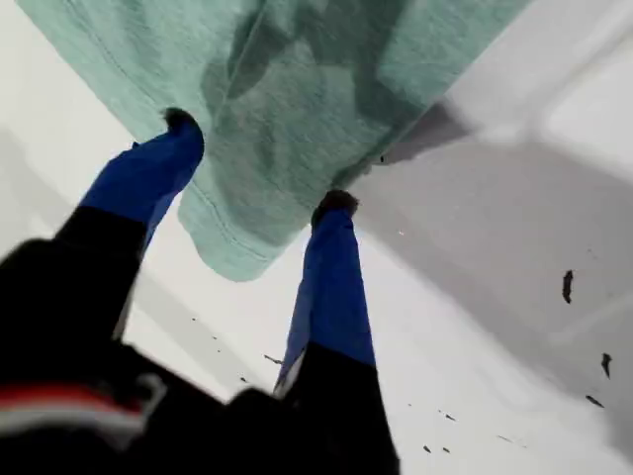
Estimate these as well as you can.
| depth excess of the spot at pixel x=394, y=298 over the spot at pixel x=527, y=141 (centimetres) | 4.7 |
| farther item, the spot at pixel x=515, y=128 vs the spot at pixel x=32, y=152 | spot at pixel x=32, y=152 |
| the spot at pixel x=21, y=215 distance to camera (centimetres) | 25.3 |
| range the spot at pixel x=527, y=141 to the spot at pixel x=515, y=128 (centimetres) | 0.4 |
